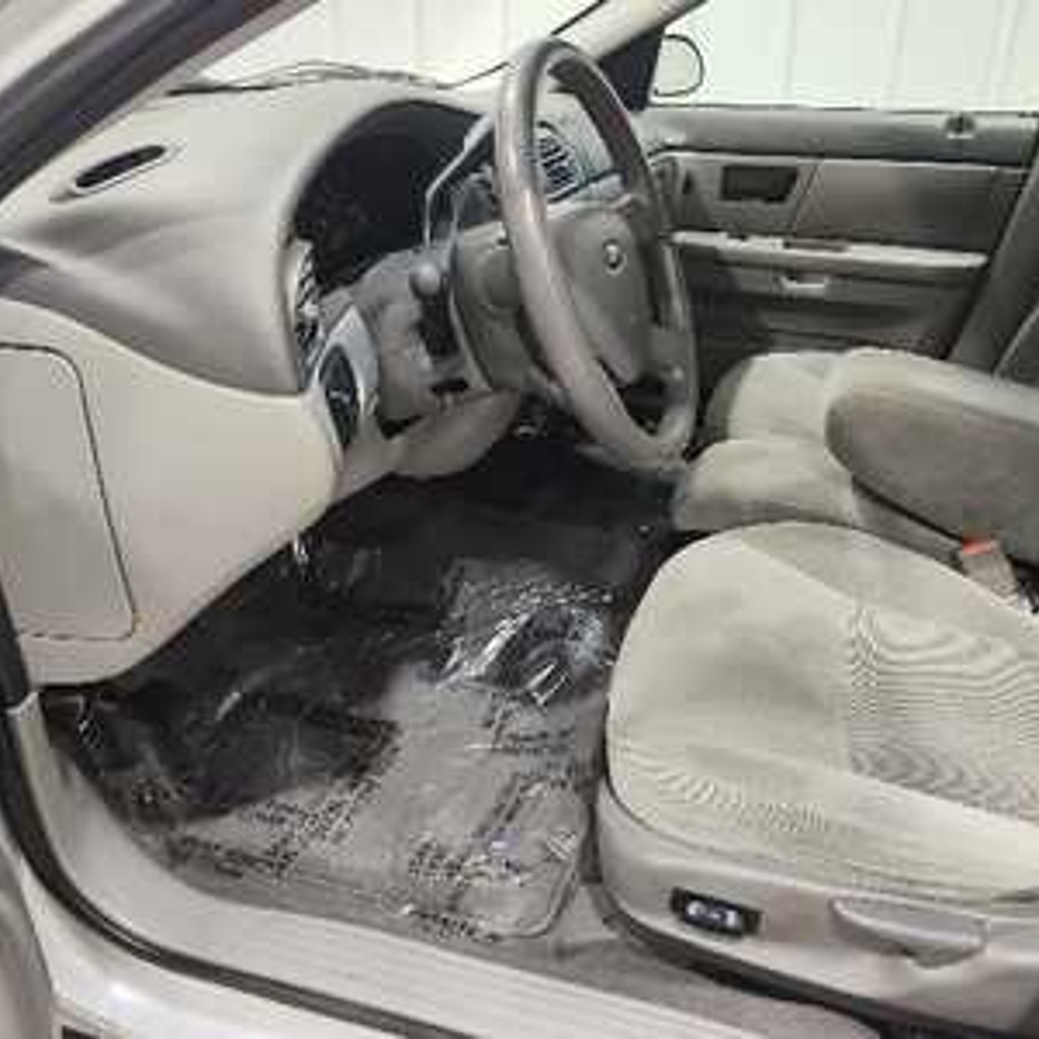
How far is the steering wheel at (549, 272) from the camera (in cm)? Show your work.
Edge pixels: (533, 42), (656, 476)
Physical span ≈ 41.4 cm
Span in the image = sqrt((656 - 533)^2 + (476 - 42)^2) = 451 px
Focal length ≈ 920 px
Distance = focal length * physical span / span in the image = 920 * 41.4 / 451 = 84.5 cm
